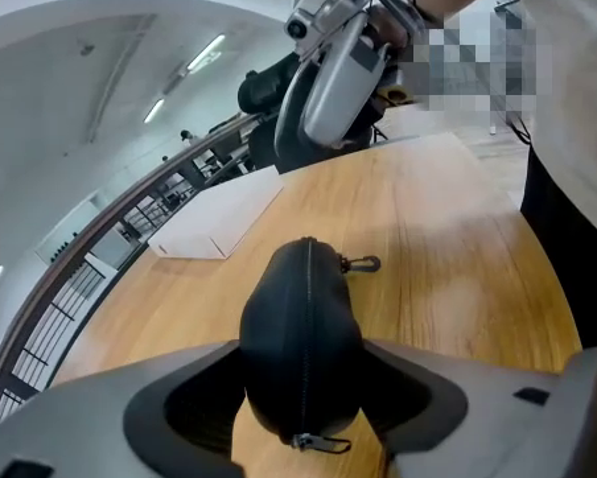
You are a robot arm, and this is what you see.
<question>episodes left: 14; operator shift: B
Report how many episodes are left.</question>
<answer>14 episodes</answer>
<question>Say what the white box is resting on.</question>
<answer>The white box is on the wooden table.</answer>
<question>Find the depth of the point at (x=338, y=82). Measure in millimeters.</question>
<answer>97 mm.</answer>
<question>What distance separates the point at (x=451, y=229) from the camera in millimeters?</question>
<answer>182 mm.</answer>
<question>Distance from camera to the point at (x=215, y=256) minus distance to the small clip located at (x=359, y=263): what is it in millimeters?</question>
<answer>130 mm.</answer>
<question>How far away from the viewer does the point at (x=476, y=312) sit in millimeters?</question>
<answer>116 mm.</answer>
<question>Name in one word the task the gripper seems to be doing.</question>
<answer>Grasping</answer>
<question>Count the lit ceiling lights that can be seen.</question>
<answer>Two lights</answer>
